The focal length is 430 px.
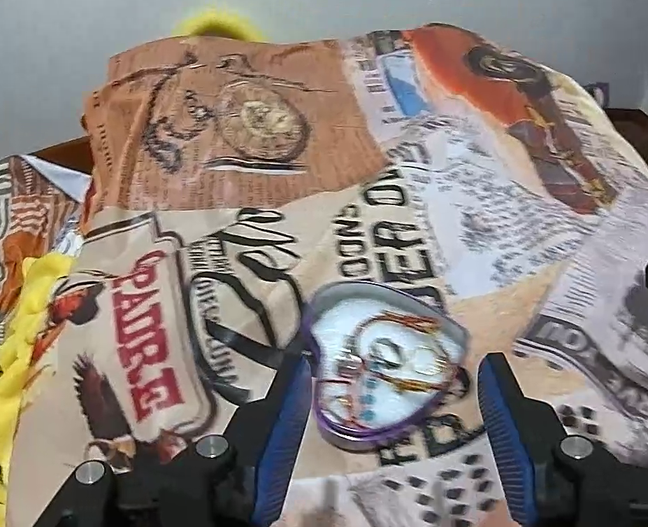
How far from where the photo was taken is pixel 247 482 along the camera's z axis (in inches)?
2.92

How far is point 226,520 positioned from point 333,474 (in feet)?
0.56

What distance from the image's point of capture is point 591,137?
52.1 cm

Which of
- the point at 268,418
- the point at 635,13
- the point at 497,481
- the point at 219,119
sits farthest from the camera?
the point at 635,13

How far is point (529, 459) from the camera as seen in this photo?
0.07 meters

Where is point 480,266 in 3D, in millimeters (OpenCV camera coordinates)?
(119, 3, 312)

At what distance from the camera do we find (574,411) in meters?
0.20

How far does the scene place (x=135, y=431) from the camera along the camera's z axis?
0.23m

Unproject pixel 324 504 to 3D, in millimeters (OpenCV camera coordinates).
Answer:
(-4, 130, 207)

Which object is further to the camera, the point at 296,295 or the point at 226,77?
the point at 226,77

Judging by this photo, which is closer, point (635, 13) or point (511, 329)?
point (511, 329)

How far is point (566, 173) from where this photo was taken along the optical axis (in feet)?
1.48

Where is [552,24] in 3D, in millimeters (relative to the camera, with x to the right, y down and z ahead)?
(868, -961, 1333)

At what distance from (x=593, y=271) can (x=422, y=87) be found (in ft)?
1.59

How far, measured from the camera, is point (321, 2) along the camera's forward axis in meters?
1.18

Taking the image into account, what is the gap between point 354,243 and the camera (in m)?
0.33

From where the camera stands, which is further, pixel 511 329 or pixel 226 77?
pixel 226 77

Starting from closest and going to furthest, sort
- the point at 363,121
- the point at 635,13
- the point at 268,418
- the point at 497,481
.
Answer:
the point at 268,418
the point at 497,481
the point at 363,121
the point at 635,13

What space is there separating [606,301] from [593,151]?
1.149 feet

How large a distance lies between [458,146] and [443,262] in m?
0.17

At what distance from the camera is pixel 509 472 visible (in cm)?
8.0

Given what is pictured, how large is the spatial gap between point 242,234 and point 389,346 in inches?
7.28

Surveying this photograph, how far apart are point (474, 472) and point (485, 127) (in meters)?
0.41
